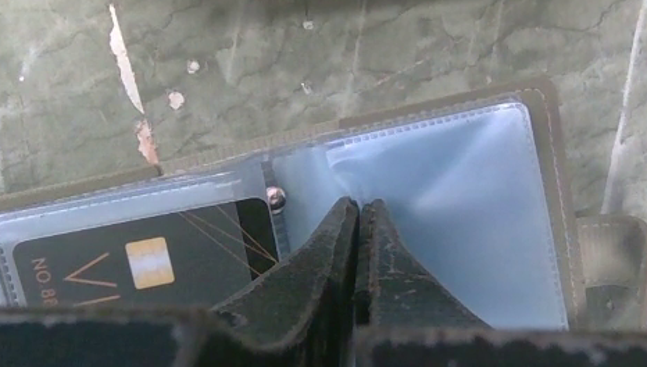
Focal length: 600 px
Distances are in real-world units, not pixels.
The distance from pixel <150, 13> to pixel <100, 81> is 2 centimetres.
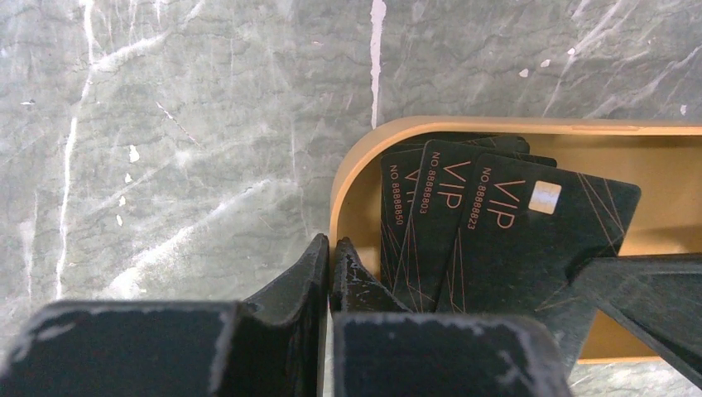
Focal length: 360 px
The distance from pixel <411, 158> to pixel <149, 98> is 11 centimetres.
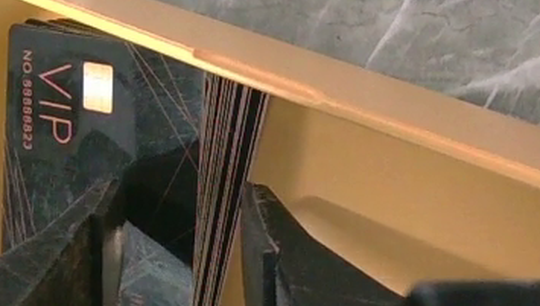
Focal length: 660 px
The distance from pixel <314, 203> to pixel <14, 96> is 8 centimetres.
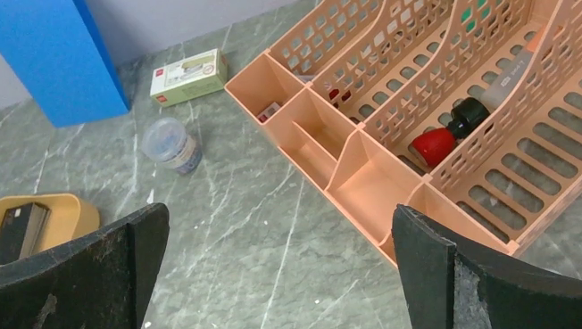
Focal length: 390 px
The distance from pixel <456, 26> to pixel <385, 159> is 14 centimetres.
